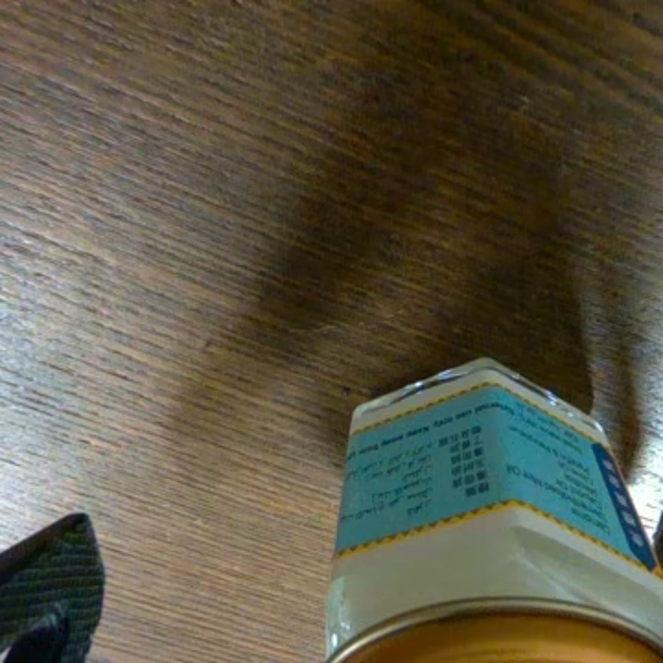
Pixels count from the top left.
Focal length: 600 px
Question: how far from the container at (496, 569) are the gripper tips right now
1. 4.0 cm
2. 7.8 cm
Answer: 1

